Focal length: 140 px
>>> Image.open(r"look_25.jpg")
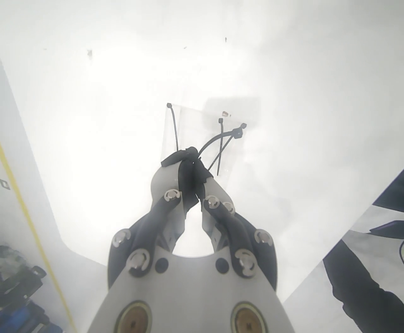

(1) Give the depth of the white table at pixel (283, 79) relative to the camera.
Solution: 15.8 centimeters
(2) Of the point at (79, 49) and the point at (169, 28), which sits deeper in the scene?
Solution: The point at (79, 49)
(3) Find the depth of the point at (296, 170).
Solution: 19.1 centimeters
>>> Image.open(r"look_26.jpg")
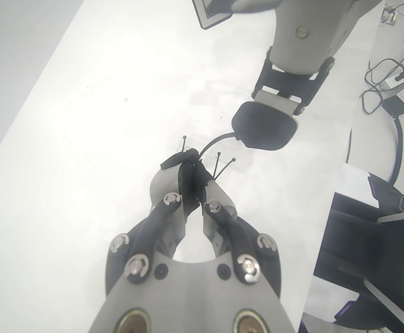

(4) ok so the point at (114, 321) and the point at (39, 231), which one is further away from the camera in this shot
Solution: The point at (39, 231)
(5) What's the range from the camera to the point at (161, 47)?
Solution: 29.8 centimeters
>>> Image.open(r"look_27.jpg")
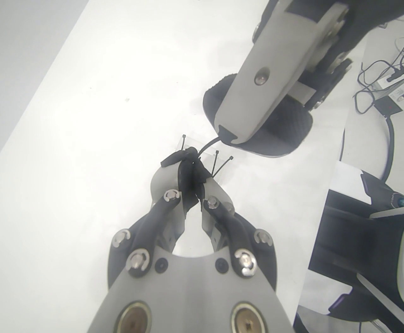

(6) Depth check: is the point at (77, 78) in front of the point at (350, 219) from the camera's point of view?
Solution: Yes
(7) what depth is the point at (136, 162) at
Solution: 26.9 centimeters
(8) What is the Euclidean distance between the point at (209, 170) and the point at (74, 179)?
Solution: 25.6 centimeters
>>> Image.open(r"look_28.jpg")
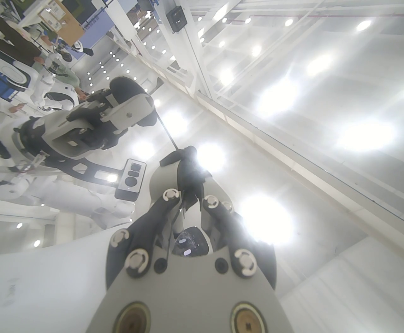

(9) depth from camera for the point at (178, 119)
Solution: 581.7 centimeters
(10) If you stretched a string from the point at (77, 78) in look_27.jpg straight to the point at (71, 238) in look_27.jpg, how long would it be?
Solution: 31.6 centimeters
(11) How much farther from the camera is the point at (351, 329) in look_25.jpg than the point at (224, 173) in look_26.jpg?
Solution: 87.3 centimeters
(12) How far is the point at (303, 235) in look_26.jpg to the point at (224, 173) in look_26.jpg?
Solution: 16.7 centimeters
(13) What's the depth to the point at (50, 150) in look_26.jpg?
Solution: 26.1 centimeters
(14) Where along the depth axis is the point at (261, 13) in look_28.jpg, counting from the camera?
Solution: 493.0 centimeters
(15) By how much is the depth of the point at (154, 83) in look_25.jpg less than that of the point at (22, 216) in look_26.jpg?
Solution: 4.7 centimeters
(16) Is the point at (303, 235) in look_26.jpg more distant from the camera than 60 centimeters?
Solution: No
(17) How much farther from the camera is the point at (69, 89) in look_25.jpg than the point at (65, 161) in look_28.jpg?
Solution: 4.1 centimeters
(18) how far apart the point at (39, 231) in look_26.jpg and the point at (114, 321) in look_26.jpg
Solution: 32.9 centimeters
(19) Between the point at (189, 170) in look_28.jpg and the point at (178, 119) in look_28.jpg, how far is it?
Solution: 603.4 centimeters
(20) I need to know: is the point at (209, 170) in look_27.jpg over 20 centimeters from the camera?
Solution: Yes
